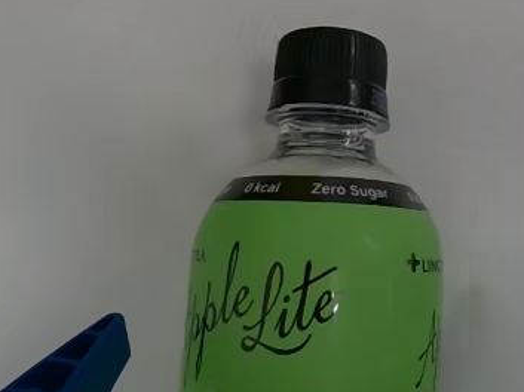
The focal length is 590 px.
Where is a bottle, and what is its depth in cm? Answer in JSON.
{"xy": [305, 380], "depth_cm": 11.6}
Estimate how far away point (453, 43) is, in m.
0.189
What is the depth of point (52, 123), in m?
0.188
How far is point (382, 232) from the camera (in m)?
0.125
